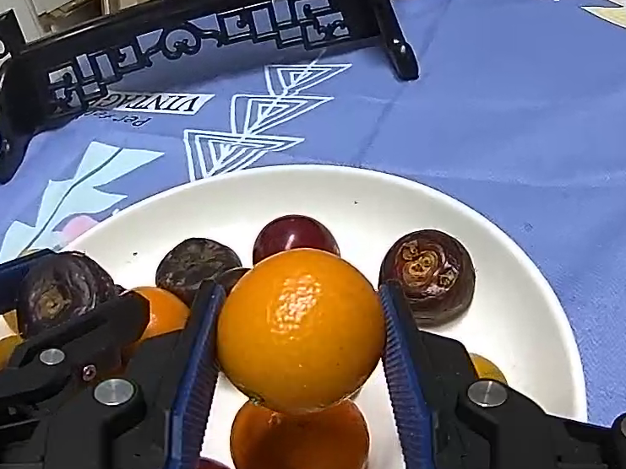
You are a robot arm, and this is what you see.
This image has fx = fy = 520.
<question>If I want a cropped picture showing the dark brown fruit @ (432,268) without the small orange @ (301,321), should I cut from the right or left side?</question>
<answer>left</answer>
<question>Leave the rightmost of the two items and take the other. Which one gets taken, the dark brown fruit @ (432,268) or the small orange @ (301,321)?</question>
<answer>the small orange</answer>
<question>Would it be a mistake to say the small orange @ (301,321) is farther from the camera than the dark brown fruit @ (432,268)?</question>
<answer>yes</answer>
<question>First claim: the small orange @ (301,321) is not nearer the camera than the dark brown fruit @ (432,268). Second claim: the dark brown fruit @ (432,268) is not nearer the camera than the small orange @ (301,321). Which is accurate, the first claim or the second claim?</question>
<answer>the second claim</answer>
